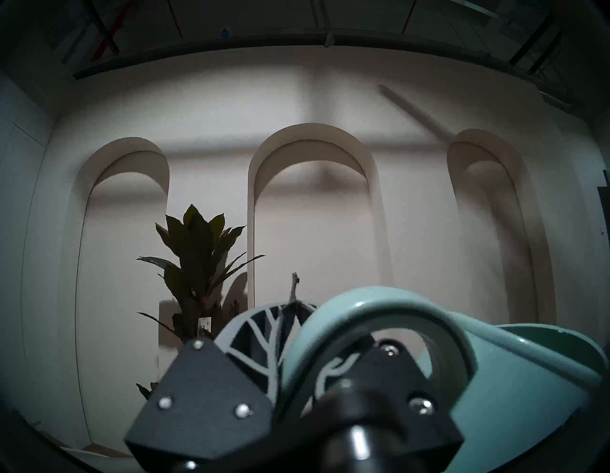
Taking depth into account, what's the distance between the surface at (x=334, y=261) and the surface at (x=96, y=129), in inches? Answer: 79.4 in.
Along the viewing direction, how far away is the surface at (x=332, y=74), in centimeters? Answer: 162.2 cm.
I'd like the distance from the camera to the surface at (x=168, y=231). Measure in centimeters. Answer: 95.3 cm.
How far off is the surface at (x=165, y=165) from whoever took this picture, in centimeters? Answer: 160.8 cm.
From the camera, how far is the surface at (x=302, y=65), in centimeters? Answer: 163.7 cm.
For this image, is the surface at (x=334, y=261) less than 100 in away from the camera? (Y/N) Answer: Y.
